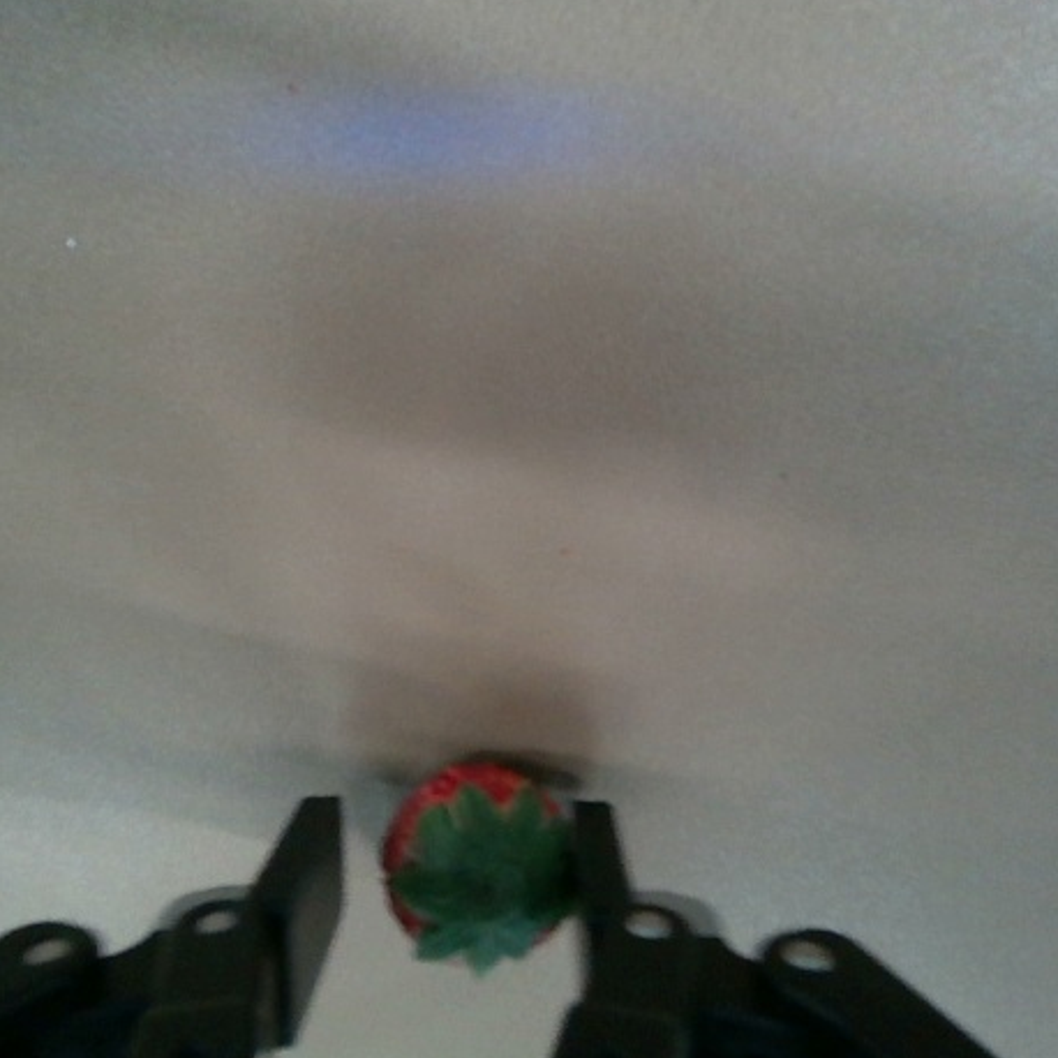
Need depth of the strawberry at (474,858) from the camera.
13.5 centimeters.

